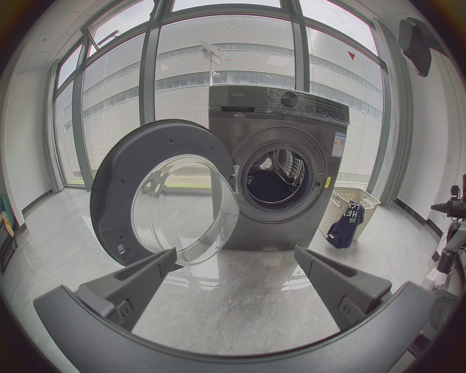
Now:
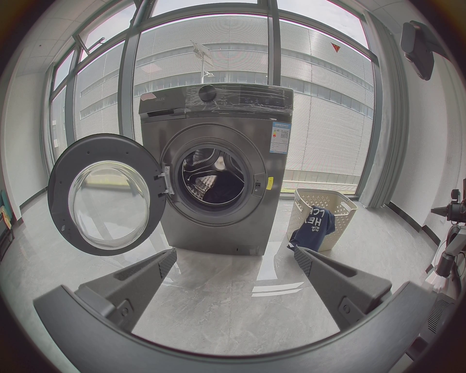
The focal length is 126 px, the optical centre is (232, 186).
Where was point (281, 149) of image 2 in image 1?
[339, 154]
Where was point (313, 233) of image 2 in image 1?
[351, 224]
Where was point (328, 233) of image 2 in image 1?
[359, 224]
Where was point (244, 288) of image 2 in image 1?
[299, 279]
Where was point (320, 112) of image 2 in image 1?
hidden
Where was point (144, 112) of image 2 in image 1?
[218, 105]
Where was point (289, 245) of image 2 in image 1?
[329, 237]
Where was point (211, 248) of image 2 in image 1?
[263, 245]
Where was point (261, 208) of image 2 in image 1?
[317, 204]
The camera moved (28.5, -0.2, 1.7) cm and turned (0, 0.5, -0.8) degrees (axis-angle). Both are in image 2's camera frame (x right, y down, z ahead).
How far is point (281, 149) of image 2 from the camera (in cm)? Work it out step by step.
Same point in image 1: (339, 154)
Lens distortion: too large to triangulate
Depth: about 42.6 cm
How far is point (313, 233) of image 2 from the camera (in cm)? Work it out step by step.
Same point in image 1: (351, 224)
Lens distortion: too large to triangulate
Depth: about 54.6 cm
